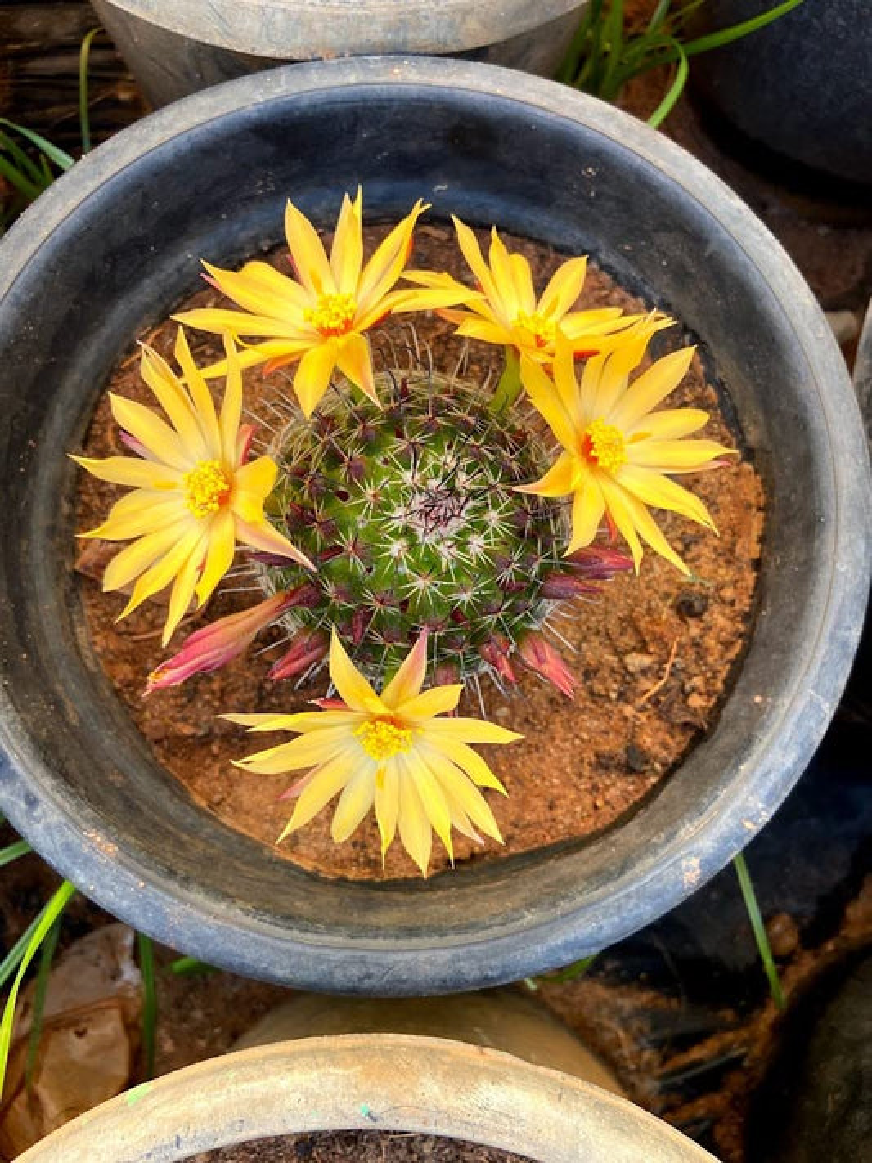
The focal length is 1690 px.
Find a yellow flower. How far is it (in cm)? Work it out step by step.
Position in the image: (184, 489)
Edge pixels: (164, 643), (180, 329)
Size in pixels = sqrt((180 - 164)^2 + (643 - 329)^2) = 314 px
Physical size: about 6.7 cm
Distance from the camera = focal length * physical size / size in pixels = 1690 * 6.7 / 314 = 36.1 cm
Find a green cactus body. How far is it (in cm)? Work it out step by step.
Position in the image: (418, 527)
Edge pixels: (329, 396), (509, 678)
Size in pixels = sqrt((509 - 329)^2 + (678 - 396)^2) = 335 px
Physical size: about 7.6 cm
Distance from the camera = focal length * physical size / size in pixels = 1690 * 7.6 / 335 = 38.3 cm
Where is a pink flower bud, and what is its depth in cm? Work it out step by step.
Position in the image: (218, 643)
Edge pixels: (146, 689), (298, 588)
Size in pixels = sqrt((298 - 146)^2 + (689 - 588)^2) = 182 px
Physical size: about 4.1 cm
Distance from the camera = focal length * physical size / size in pixels = 1690 * 4.1 / 182 = 38.1 cm
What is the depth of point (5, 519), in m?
0.41
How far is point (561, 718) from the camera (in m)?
0.45
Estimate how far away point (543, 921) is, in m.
0.39
